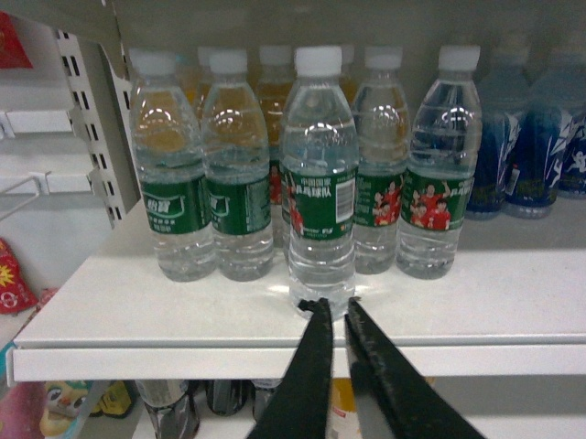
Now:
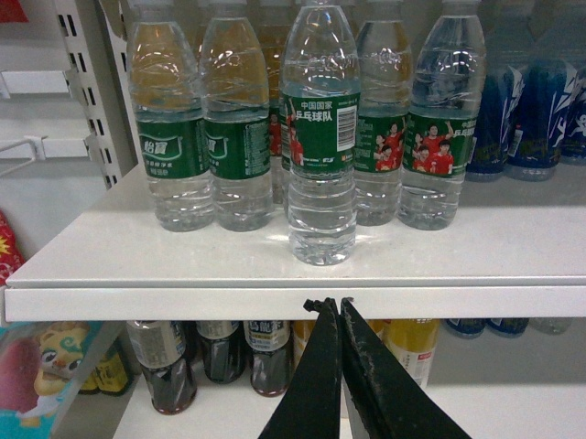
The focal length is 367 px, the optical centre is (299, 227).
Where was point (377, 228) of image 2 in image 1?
[376, 276]
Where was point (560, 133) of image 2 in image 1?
[557, 173]
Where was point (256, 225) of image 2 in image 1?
[258, 274]
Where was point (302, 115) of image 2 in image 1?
[302, 190]
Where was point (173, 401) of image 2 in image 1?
[177, 437]
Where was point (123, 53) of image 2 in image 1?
[125, 92]
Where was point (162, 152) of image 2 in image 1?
[165, 210]
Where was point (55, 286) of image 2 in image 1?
[62, 346]
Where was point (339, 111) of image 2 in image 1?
[337, 186]
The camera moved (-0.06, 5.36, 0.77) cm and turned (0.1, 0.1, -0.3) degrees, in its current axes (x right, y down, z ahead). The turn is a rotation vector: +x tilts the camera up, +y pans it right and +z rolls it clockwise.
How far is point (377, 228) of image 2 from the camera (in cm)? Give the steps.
In image 1: (376, 276)
Lens distortion: small
Without the rotation = (376, 276) rotated by (-0.1, -0.1, 0.3) degrees = (375, 277)
Parallax in y = 277 − 228 = 49 px
Pixels from centre = 277 − 227 = 50 px
Depth = (focal length × move down − pixels from centre × move ahead) / parallax = (367 × 5.36 − 50 × 0.77) / 49 = (1967.12 − 38.5) / 49 = 1928.62 / 49 = 39.4 cm
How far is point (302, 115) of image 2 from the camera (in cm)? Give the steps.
In image 1: (302, 190)
Lens distortion: small
Without the rotation = (302, 190) rotated by (-0.1, -0.1, 0.3) degrees = (302, 191)
Parallax in y = 191 − 115 = 76 px
Pixels from centre = 191 − 227 = -36 px
Depth = (focal length × move down − pixels from centre × move ahead) / parallax = (367 × 5.36 − (-36) × 0.77) / 76 = (1967.12 − (-27.72)) / 76 = 1994.84 / 76 = 26.2 cm
